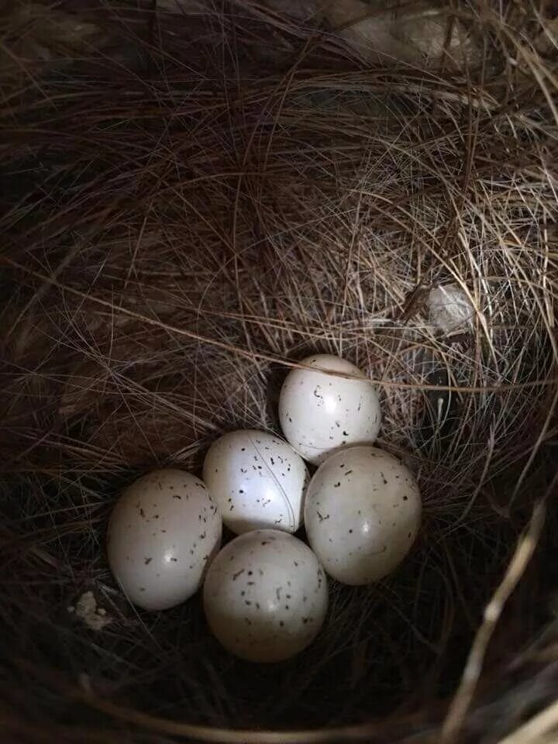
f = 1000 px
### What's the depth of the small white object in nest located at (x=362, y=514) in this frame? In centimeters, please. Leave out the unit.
12.5

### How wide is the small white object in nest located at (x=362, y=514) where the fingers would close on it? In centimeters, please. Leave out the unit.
1.4

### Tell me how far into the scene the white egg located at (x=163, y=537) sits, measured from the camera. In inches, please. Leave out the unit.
4.8

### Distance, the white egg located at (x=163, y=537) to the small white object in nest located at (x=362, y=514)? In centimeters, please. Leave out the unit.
2.5

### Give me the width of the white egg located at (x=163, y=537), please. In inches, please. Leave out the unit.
0.5

